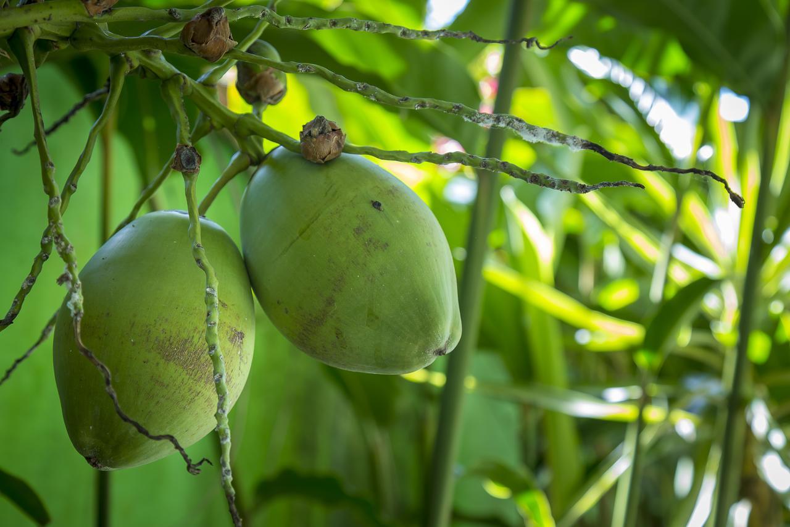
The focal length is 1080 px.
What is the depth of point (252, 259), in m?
0.97
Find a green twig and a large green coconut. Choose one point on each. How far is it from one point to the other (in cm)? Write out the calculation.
Green twig: at (394, 99), depth ~ 84.9 cm
Large green coconut: at (151, 340), depth ~ 90.4 cm
Offset across the image ~ 28.0 cm
Depth offset = 90.4 - 84.9 = 5.5 cm
Straight-line distance = sqrt(offset across the image**2 + depth offset**2) = sqrt(28.0**2 + 5.5**2) = 28.5 cm
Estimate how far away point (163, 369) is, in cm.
90.4
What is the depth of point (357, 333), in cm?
92.5
